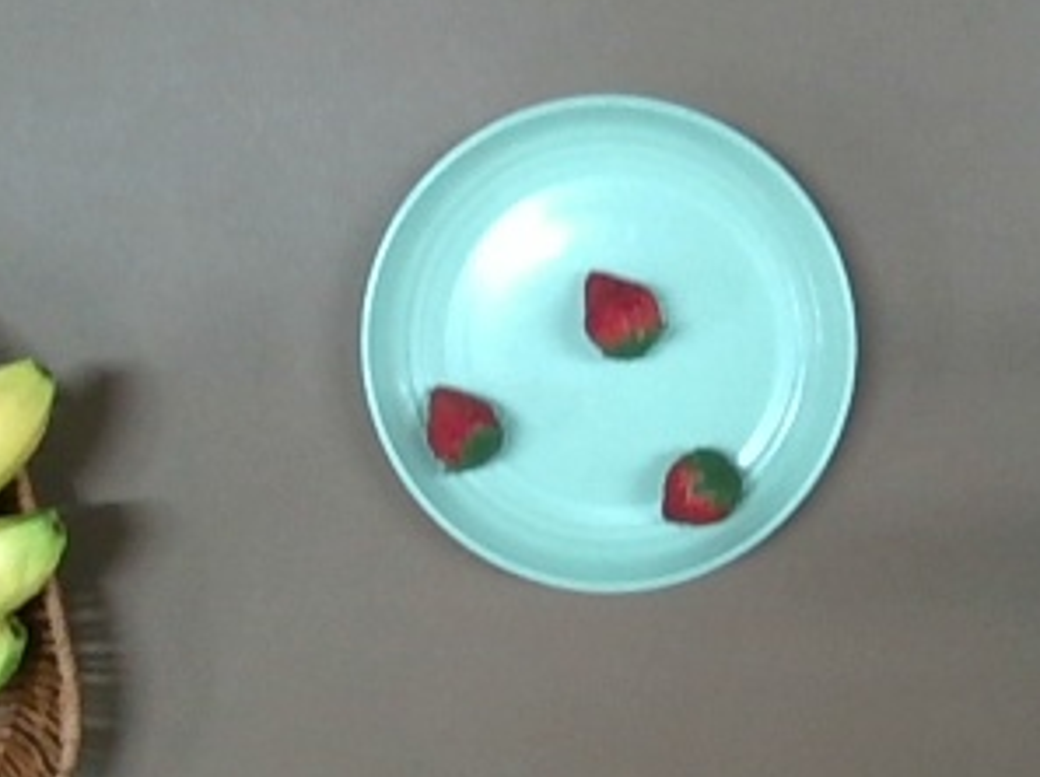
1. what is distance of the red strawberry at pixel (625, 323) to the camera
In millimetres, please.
537 millimetres
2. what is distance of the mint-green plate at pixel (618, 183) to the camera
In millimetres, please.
553 millimetres
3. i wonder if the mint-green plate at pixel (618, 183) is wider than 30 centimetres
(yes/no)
no
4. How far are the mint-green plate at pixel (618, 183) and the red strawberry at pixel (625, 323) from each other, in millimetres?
61 millimetres
